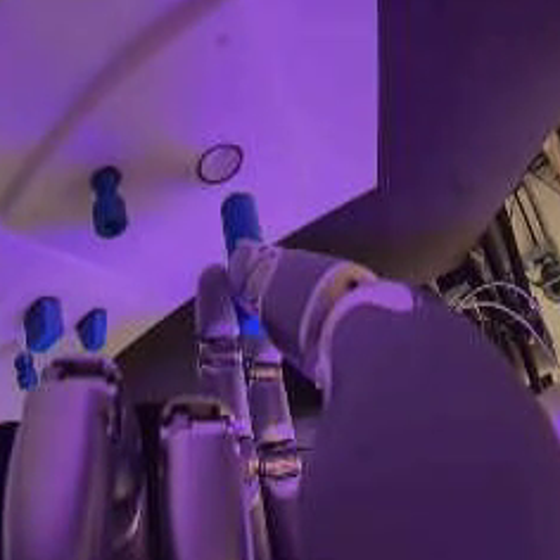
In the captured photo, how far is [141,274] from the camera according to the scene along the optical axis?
0.633 ft

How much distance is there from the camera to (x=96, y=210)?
0.117m

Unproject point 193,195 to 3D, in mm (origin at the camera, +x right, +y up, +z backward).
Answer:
(-43, 35, -161)

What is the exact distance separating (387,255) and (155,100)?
0.323 meters

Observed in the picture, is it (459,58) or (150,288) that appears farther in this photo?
(150,288)

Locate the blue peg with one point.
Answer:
(238, 219)

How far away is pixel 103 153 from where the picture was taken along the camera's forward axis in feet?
0.376

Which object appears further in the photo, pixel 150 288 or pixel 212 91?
pixel 150 288

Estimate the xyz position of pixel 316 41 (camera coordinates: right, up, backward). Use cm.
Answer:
(1.2, 7.8, -12.0)

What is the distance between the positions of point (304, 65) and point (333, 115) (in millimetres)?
35

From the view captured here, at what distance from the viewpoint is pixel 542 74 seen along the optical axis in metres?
0.167

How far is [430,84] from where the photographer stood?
0.162 m

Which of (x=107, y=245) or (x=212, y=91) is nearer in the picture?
(x=212, y=91)

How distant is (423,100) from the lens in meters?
0.172

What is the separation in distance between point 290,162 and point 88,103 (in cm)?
10.4

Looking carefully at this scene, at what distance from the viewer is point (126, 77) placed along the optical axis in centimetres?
9.8

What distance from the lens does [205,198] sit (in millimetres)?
167

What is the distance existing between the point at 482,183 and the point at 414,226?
84 mm
